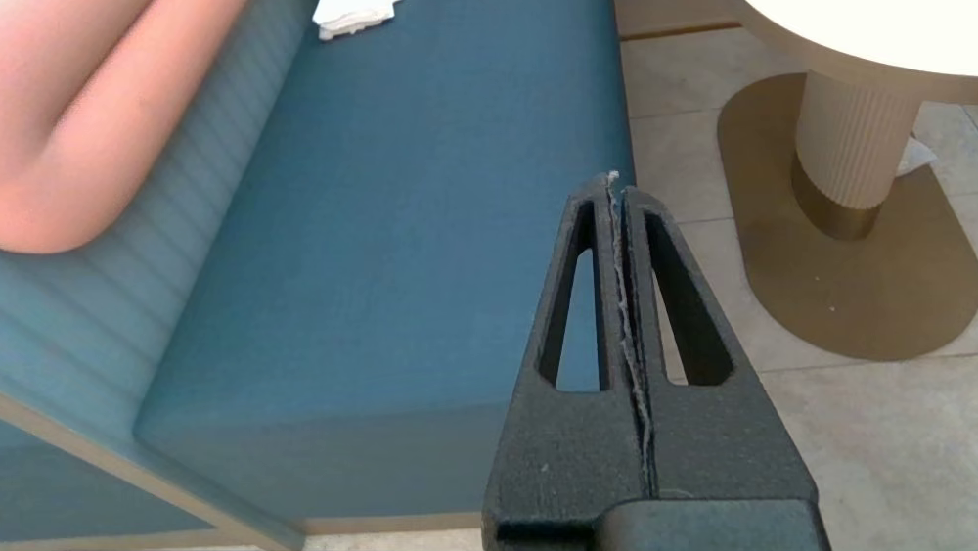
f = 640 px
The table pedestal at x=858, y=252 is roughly 413 mm across.
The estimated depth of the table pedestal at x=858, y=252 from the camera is 1158 mm.
